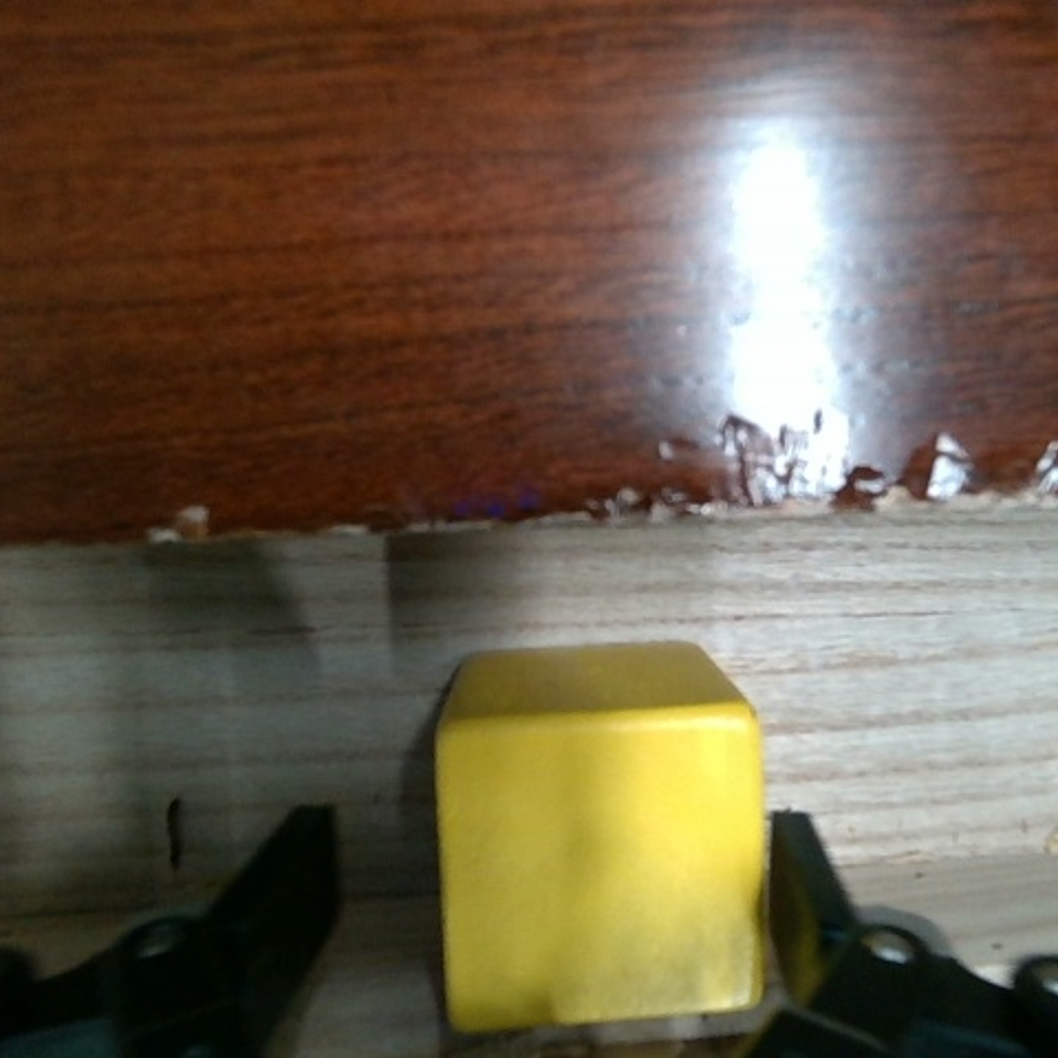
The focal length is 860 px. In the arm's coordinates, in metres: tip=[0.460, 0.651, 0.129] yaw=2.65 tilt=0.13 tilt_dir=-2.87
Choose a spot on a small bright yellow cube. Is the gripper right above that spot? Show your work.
Small bright yellow cube: at (598, 770)
Where the gripper would land: (559, 842)
Offset right in the picture ≈ 0.005 m
Offset up in the picture ≈ 0.024 m
Picture right, in the arm's axes = (cos(yaw), sin(yaw)) = (cos(2.65), sin(2.65)) = (-0.882, 0.472)
Picture up, in the arm's axes = (-sin(yaw), cos(yaw)) = (-0.472, -0.882)
Move = offset right × picture right + offset up × picture up = 0.005 × (-0.882, 0.472) + 0.024 × (-0.472, -0.882) = (-0.016, -0.019) m
Target = tip + move = (0.460, 0.651) + (-0.016, -0.019) = (0.444, 0.632) m
Length of the move = √((-0.016)² + (-0.019)²) = 0.025 m
Lined up (within 0.02 m)? 0.025 ≥ 0.02, so no
